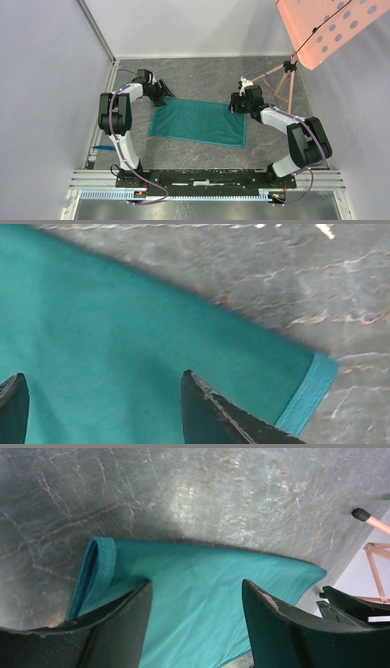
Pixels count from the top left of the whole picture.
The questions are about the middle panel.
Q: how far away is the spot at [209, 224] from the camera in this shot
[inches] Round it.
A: 7 in
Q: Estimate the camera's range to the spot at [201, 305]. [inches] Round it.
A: 7 in
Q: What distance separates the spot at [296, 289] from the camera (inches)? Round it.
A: 7 in
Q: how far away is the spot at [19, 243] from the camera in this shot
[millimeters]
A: 189 mm
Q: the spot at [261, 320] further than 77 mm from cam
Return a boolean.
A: true
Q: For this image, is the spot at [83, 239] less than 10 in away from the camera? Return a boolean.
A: true
